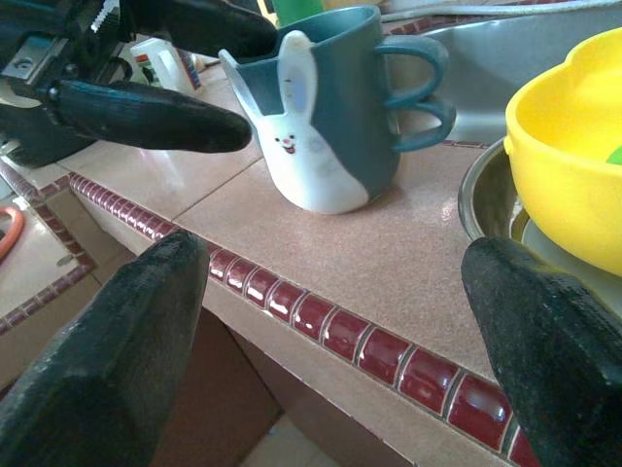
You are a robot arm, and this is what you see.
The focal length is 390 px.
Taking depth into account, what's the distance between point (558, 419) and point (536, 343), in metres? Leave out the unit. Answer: 0.012
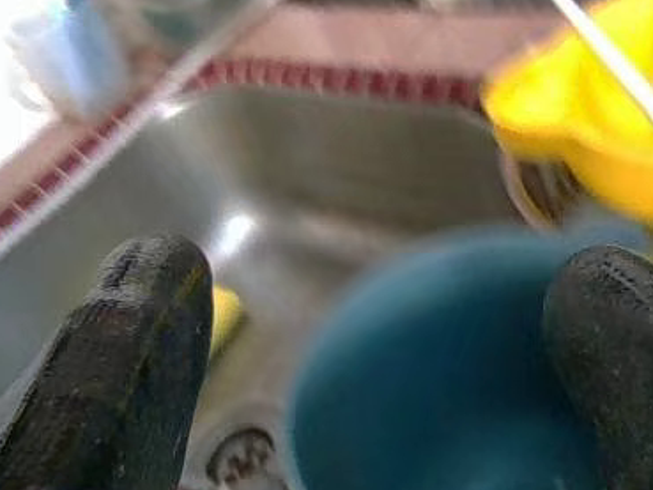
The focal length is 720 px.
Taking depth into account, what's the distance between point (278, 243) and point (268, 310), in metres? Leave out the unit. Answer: 0.062
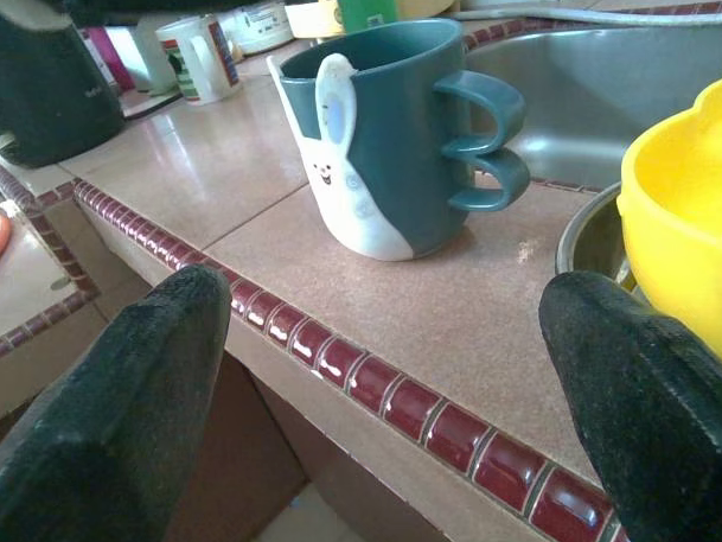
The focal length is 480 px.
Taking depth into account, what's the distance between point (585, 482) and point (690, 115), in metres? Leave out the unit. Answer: 0.126
